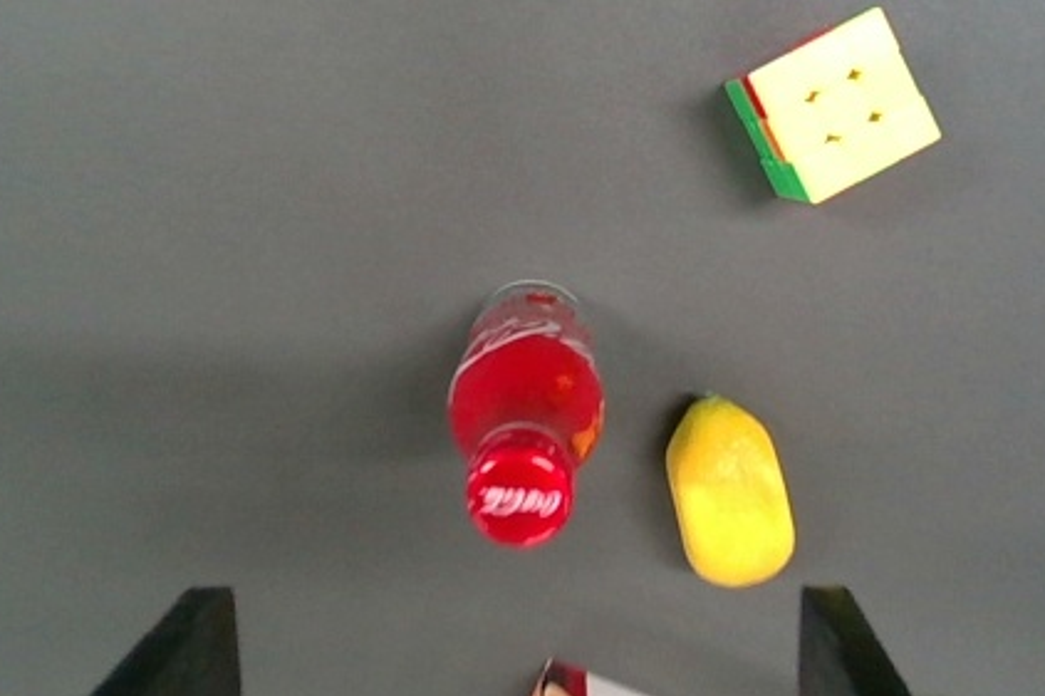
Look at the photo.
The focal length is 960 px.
If the red cap at (x=521, y=471) were perfectly sharp in this shot, would any blur on the yellow lemon come from it being in front of the focus or behind the focus?

behind the focus

If the yellow lemon tows the bottle at (x=526, y=409) behind it, which way is the pair heading in the image, right or left?

right

Suppose the picture is mirrored left-to-right. Is the red cap at (x=521, y=471) then to the left or right of the yellow lemon?

right

Set down on a tray, which would leave more free space on it, the yellow lemon or the red cap at (x=521, y=471)?

the red cap

Moving the yellow lemon and the red cap at (x=521, y=471) only sideways so that one eclipses the other as seen from the camera, which gets eclipsed, the red cap at (x=521, y=471) or the yellow lemon?

the yellow lemon

